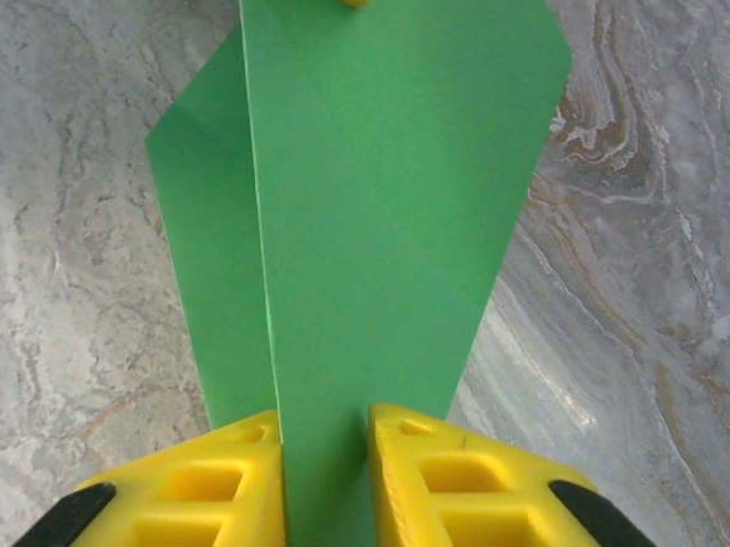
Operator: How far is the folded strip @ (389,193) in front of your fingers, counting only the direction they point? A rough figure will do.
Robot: Approximately 1 inch
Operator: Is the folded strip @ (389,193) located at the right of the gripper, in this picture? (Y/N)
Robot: Y
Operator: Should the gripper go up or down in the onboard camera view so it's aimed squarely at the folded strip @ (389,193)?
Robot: Up
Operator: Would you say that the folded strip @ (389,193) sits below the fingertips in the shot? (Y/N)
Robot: N
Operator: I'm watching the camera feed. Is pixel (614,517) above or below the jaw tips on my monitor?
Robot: Below
